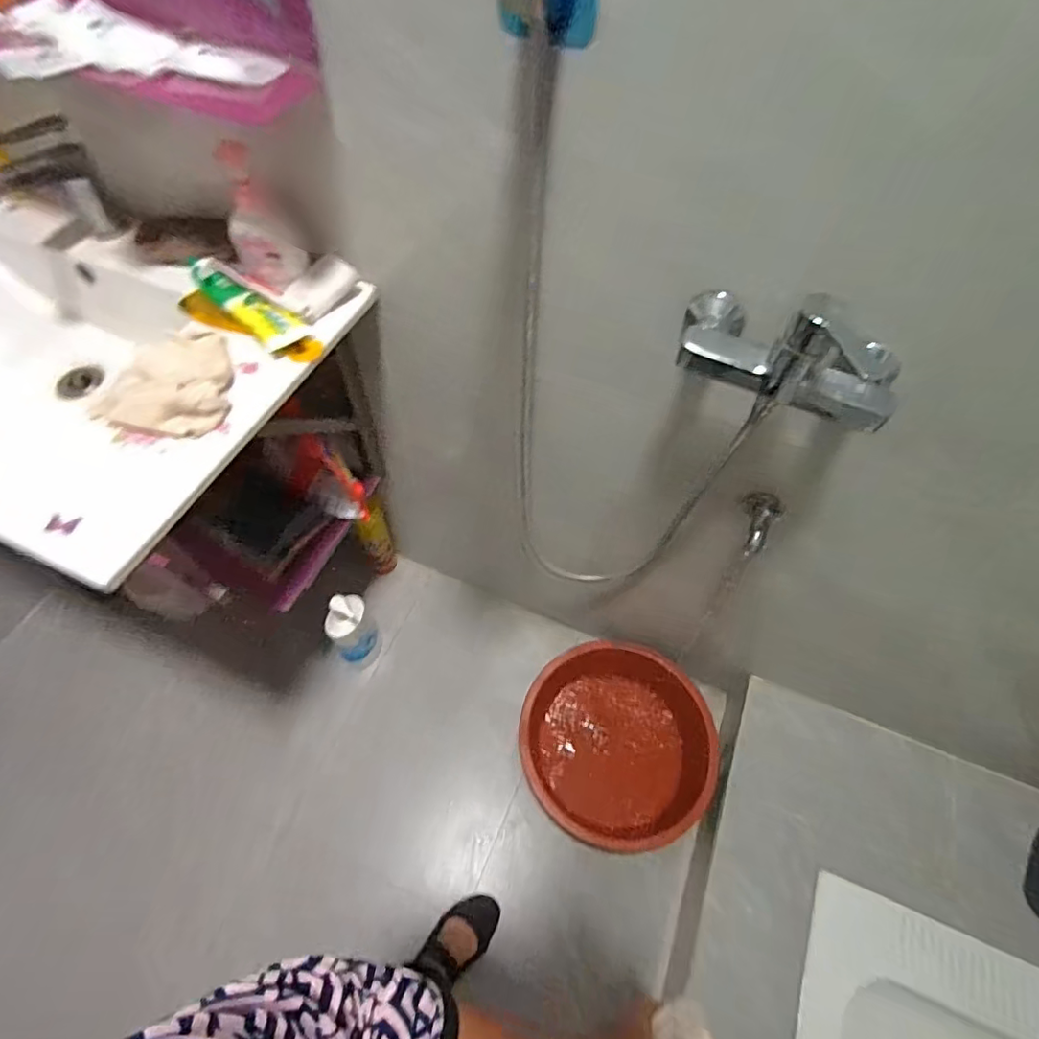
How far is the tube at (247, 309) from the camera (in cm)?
68.1
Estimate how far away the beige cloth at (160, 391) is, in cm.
61.9
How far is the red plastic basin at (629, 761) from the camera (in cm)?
114.5
